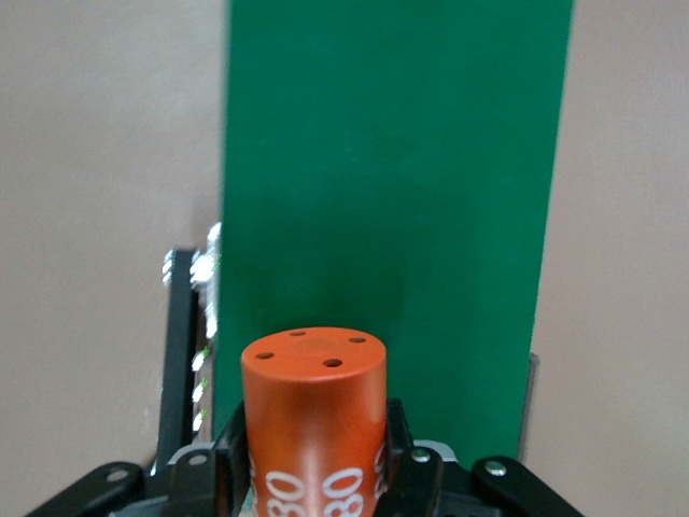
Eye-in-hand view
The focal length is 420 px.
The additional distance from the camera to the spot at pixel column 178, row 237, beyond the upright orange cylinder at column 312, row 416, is 0.122 metres.
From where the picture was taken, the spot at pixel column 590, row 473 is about 0.305 metres away.
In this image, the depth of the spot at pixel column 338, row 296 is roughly 0.182 metres.
